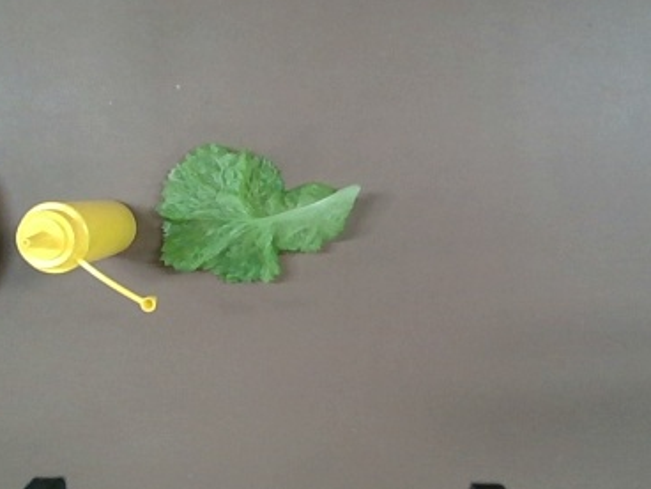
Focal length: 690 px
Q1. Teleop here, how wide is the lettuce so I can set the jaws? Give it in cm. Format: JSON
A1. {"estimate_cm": 14.2}

